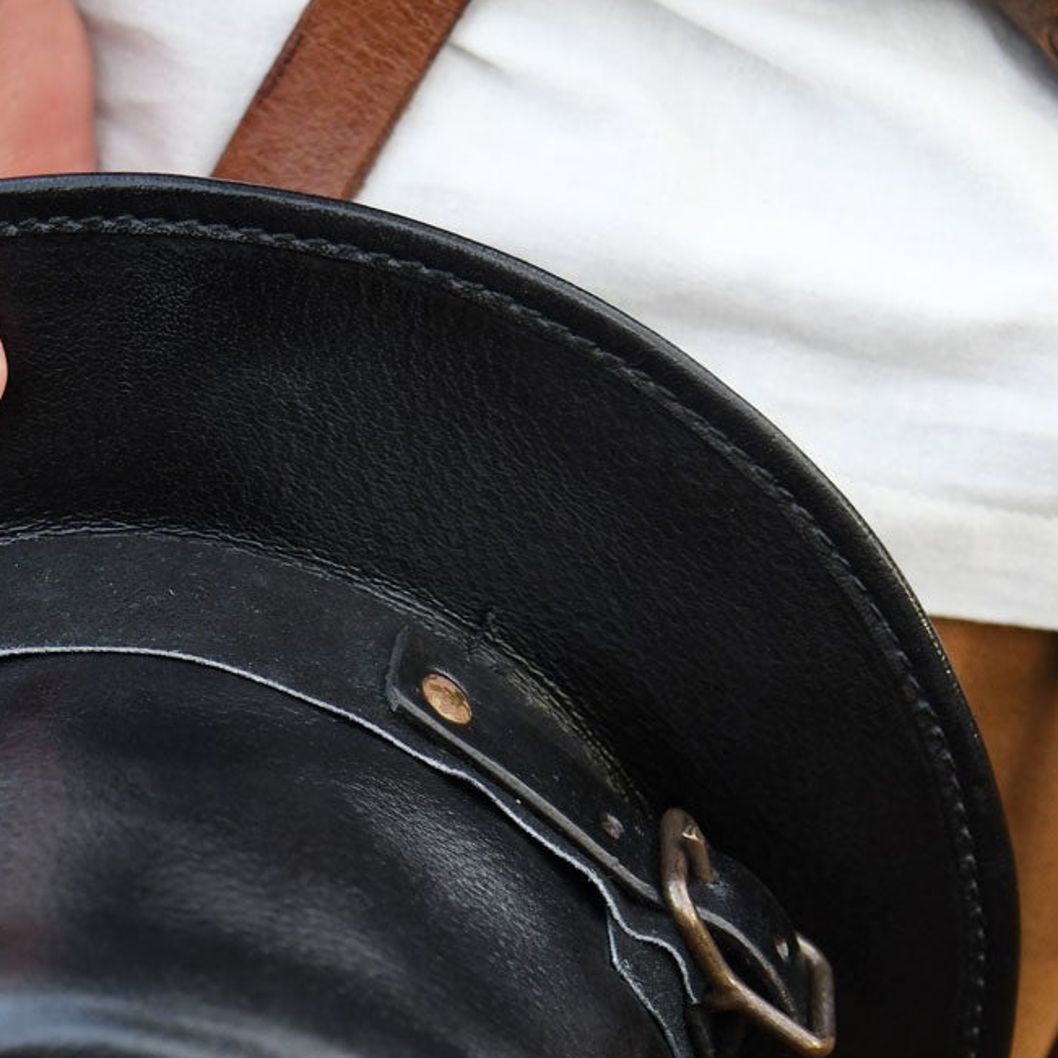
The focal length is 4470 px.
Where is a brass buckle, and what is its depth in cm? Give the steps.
Position in the image: (715, 958)
Endpoints: (660, 821), (821, 1057)
Size in pixels = sqrt((821 - 660)^2 + (1057 - 821)^2) = 286 px
Physical size ≈ 4.6 cm
Distance = focal length * physical size / size in pixels = 4470 * 4.6 / 286 = 71.9 cm
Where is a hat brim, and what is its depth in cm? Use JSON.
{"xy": [179, 436], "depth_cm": 74.0}
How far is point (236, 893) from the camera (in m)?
0.656
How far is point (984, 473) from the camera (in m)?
0.765
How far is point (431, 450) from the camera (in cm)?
73.4
